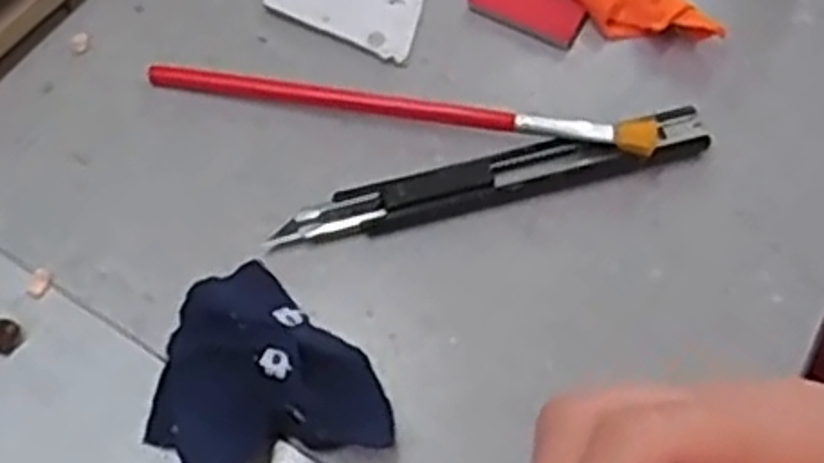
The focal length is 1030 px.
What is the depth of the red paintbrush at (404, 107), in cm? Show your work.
Opposite edges: (148, 81), (661, 136)
True size across the line of sight: about 16.9 cm
Apparent size = sqrt((661 - 148)^2 + (136 - 81)^2) = 516 px
Depth = focal length * true size / apparent size = 1030 * 16.9 / 516 = 33.7 cm
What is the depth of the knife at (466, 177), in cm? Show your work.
Opposite edges: (268, 237), (703, 127)
True size across the line of sight: about 14.2 cm
Apparent size = sqrt((703 - 268)^2 + (237 - 127)^2) = 449 px
Depth = focal length * true size / apparent size = 1030 * 14.2 / 449 = 32.6 cm
